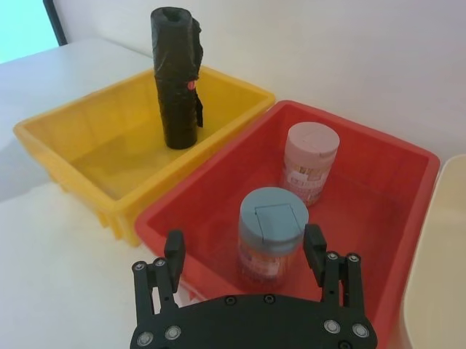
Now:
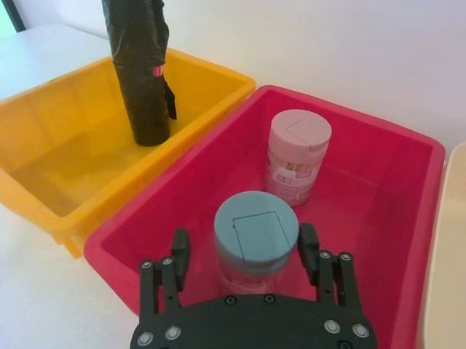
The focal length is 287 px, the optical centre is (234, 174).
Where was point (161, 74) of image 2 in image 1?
[194, 88]
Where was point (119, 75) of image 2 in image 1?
[159, 87]
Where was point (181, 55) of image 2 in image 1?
[211, 72]
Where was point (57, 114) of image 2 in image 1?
[102, 118]
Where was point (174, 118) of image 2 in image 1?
[200, 126]
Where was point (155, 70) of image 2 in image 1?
[189, 84]
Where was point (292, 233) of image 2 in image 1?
[303, 221]
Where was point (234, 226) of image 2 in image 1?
[255, 213]
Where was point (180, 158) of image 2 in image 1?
[210, 158]
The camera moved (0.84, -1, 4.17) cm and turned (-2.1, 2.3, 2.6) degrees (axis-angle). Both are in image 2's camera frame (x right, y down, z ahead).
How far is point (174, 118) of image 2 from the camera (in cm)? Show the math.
In image 1: (200, 126)
Lens distortion: small
With the camera's turn undone = (200, 126) rotated by (2.1, -2.3, -2.6) degrees = (186, 117)
Disparity in x = 186 − 174 = 12 px
Pixels from centre = 186 − 234 = -48 px
Depth = (focal length × move right − pixels from centre × move ahead) / disparity = (287 × 0.84 − (-48) × 4.17) / 12 = (241.08 − (-200.16)) / 12 = 441.24 / 12 = 36.8 cm
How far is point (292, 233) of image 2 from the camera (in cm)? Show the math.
In image 1: (303, 221)
Lens distortion: small
With the camera's turn undone = (303, 221) rotated by (2.1, -2.3, -2.6) degrees = (292, 207)
Disparity in y = 207 − 233 = -26 px
Pixels from centre = 207 − 174 = 33 px
Depth = (focal length × move down − pixels from centre × move ahead) / disparity = (287 × (-1) − 33 × 4.17) / (-26) = (-287 − 137.61) / (-26) = -424.61 / (-26) = 16.3 cm
